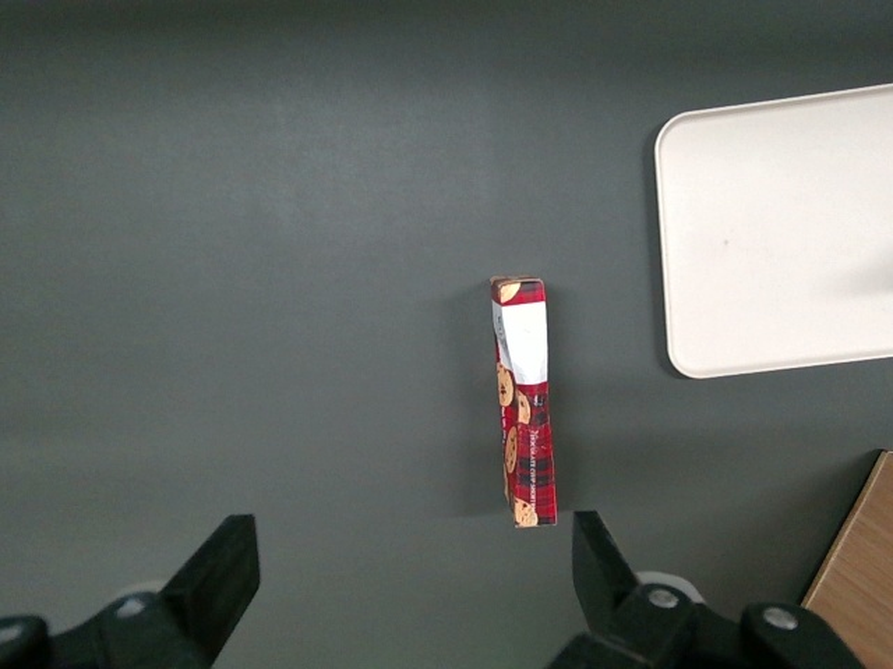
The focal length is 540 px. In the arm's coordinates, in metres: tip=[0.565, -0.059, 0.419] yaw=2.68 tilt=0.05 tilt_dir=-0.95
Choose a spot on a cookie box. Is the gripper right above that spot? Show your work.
Cookie box: at (525, 404)
Going straight down, the gripper lands at: (455, 335)
Error right in the image ≈ 0.066 m
Error up in the image ≈ -0.053 m
Image right, in the arm's axes = (cos(yaw), sin(yaw)) = (cos(2.68), sin(2.68)) = (-0.895, 0.445)
Image up, in the arm's axes = (-sin(yaw), cos(yaw)) = (-0.445, -0.895)
Move = error right × image right + error up × image up = 0.066 × (-0.895, 0.445) + (-0.053) × (-0.445, -0.895) = (-0.035, 0.077) m
New position = tip + move = (0.565, -0.059) + (-0.035, 0.077) = (0.530, 0.018) m
Length of the move = √((-0.035)² + 0.077²) = 0.085 m
Lined up (within 0.02 m)? 0.085 ≥ 0.02, so no
